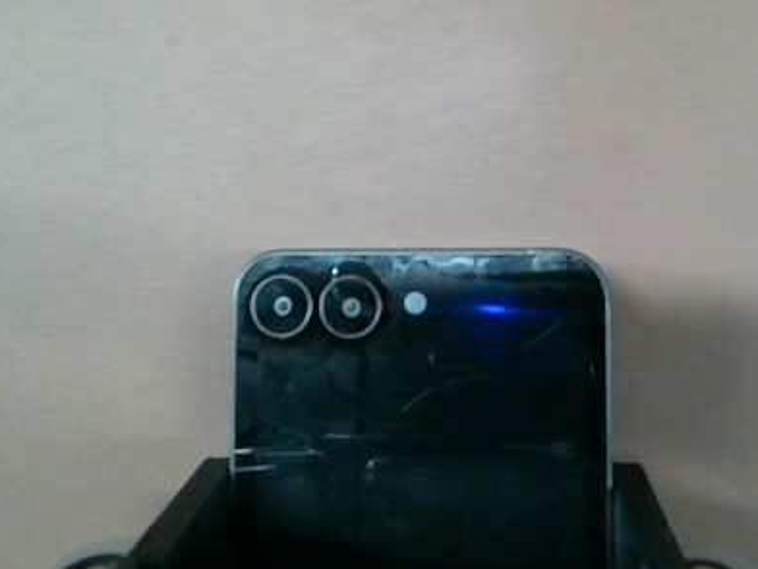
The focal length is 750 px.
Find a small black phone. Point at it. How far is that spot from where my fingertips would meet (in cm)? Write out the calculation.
Where the fingertips would meet: pixel (429, 492), depth ≈ 16.4 cm
Small black phone: pixel (420, 459), depth ≈ 14.3 cm
Ahead = object depth - fingertip depth = 14.3 - 16.4 = -2.1 cm
Right of the fingertips ≈ 0.0 cm
Down from the fingertips ≈ -1.4 cm
Straight-line distance = √(ahead² + right² + down²) = √((-2.1)² + 0.0² + (-1.4)²) = 2.5 cm
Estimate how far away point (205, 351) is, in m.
0.171
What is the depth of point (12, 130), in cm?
17.4
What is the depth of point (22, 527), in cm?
17.4
